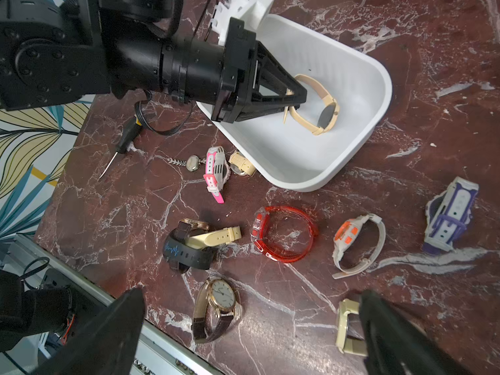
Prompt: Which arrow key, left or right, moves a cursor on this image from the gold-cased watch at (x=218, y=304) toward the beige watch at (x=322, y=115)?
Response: right

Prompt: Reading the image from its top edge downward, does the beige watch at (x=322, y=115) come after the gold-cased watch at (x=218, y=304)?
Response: no

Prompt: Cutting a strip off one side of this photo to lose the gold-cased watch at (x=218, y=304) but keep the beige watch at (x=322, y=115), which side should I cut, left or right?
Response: left

